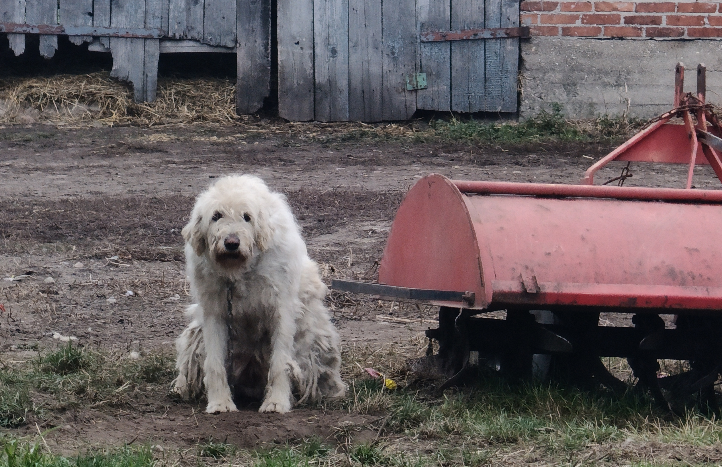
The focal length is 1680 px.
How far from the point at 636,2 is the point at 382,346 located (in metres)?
11.6

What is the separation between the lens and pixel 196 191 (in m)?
16.6

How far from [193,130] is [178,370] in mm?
12624

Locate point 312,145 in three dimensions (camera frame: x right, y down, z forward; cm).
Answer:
(-59, -108, 2050)

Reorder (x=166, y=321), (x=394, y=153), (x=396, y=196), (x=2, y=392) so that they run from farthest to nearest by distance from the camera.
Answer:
1. (x=394, y=153)
2. (x=396, y=196)
3. (x=166, y=321)
4. (x=2, y=392)

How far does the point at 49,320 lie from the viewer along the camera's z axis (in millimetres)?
10920

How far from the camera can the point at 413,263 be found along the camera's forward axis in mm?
8494

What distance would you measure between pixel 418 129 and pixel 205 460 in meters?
15.6

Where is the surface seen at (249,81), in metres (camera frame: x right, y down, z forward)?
(-1.48, -2.02, 22.35)

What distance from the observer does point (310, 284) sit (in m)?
8.87

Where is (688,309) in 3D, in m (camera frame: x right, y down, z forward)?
(1.40, 0.32, 7.17)

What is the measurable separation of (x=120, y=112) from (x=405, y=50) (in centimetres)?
382

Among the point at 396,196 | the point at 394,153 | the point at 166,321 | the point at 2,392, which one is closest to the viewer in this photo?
the point at 2,392

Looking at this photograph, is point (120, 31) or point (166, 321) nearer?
point (166, 321)

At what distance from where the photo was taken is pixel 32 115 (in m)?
21.6

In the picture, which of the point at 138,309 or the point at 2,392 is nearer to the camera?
the point at 2,392

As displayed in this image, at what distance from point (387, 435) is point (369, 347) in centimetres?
301

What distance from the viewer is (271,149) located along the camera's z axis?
19822 mm

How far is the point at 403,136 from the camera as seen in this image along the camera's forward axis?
21.2 m

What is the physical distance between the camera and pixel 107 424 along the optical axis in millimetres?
7464

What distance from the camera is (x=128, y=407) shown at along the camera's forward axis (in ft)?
26.4

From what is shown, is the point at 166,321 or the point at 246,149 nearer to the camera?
the point at 166,321

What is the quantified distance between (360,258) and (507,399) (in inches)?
219
